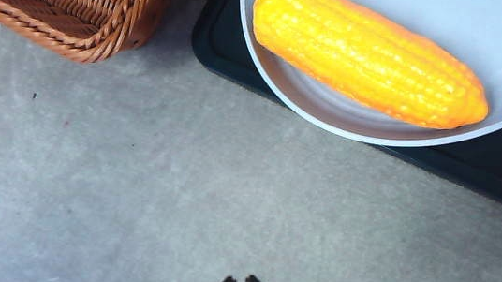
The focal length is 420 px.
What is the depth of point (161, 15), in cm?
30.0
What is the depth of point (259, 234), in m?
0.262
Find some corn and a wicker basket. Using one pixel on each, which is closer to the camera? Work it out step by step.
Corn: at (367, 49), depth ≈ 21.3 cm
Wicker basket: at (73, 6), depth ≈ 32.8 cm
Depths: 21.3 < 32.8
Closer: corn
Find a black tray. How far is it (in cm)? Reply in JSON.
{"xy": [223, 39], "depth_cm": 28.7}
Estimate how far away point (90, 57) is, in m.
0.249
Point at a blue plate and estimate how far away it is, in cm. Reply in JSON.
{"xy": [494, 2], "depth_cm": 23.4}
